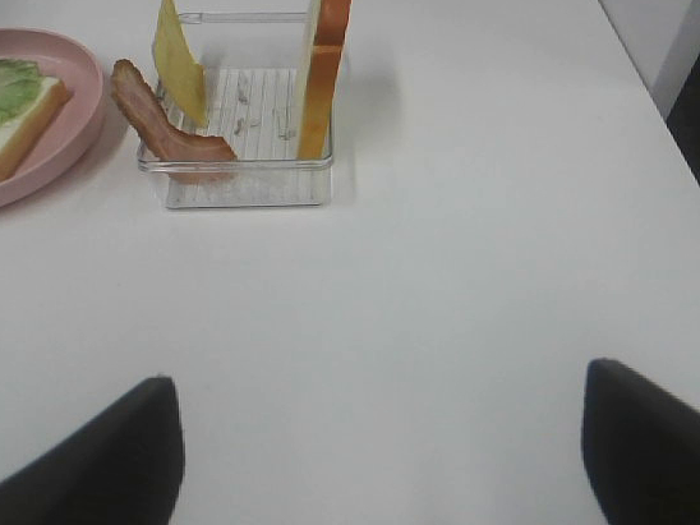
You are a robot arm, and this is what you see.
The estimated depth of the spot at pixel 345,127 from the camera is 53.1 centimeters.
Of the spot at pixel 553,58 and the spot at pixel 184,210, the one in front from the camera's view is the spot at pixel 184,210.
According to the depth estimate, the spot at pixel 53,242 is 45.5 centimeters from the camera.
